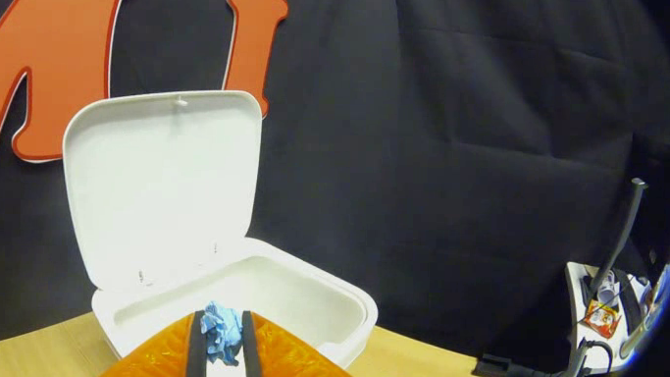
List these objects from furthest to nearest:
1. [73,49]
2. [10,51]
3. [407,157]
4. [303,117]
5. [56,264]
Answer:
[407,157]
[303,117]
[56,264]
[73,49]
[10,51]

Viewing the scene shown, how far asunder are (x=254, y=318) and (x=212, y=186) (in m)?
0.198

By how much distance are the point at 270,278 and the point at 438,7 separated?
845mm

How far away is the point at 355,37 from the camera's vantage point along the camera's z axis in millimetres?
713

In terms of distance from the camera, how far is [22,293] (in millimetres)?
238

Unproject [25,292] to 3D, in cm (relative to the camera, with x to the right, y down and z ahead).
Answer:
(-39.4, 17.2, 24.5)

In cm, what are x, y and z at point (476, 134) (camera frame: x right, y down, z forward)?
(43.5, -17.1, 86.1)

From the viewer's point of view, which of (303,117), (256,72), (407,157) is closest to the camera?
(256,72)

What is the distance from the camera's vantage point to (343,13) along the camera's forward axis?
679mm

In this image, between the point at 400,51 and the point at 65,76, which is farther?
the point at 400,51

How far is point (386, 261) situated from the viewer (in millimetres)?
951

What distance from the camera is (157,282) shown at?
0.826ft

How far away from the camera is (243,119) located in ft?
0.976

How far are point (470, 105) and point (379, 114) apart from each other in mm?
289

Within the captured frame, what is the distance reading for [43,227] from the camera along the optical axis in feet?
0.837

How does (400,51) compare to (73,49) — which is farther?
(400,51)

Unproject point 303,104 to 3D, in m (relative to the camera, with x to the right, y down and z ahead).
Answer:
(-0.059, -0.201, 0.647)

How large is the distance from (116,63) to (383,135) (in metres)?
0.682

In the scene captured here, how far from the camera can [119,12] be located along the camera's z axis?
0.836ft

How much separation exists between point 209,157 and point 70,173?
0.444 ft

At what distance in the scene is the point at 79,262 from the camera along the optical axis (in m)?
0.321

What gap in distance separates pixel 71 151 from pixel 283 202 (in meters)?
0.527

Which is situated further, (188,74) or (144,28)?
(188,74)
